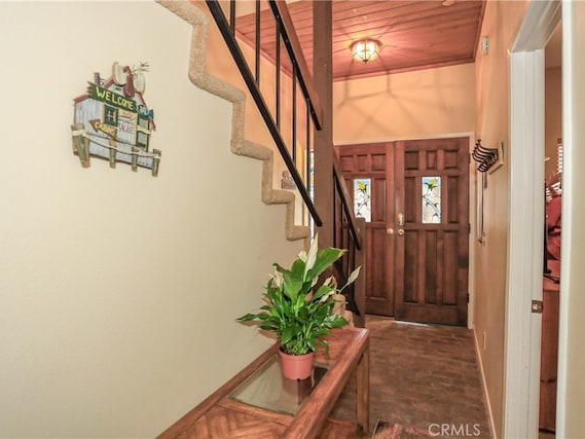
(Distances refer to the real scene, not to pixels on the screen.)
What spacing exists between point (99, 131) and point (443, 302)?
158 inches

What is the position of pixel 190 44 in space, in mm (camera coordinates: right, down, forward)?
(-358, -613, 1214)

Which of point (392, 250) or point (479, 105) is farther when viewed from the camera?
point (392, 250)

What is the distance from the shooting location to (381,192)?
4.26 m

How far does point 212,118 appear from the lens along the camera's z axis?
1332mm

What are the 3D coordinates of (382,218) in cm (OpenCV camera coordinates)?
(110, -1, 426)

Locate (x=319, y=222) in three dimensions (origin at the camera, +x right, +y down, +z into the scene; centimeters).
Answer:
(15, 2, 200)

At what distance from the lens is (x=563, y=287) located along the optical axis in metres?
0.87

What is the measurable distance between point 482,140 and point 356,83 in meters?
1.91

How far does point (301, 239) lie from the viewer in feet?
6.54

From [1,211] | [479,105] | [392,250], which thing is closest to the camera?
[1,211]

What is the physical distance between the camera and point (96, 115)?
2.92 feet

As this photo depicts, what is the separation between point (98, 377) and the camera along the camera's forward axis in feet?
3.08

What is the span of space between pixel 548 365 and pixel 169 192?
7.31 feet

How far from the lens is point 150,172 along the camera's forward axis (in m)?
1.07

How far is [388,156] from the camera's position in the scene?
13.8 feet

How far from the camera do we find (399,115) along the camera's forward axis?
4167 mm

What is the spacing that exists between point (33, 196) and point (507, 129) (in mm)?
1892

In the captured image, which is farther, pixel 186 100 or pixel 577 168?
pixel 186 100

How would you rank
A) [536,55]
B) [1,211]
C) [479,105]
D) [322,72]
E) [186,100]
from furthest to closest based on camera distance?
[479,105], [322,72], [536,55], [186,100], [1,211]

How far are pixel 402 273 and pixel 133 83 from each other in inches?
149

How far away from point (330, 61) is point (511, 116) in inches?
40.0

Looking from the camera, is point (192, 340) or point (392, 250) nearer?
point (192, 340)
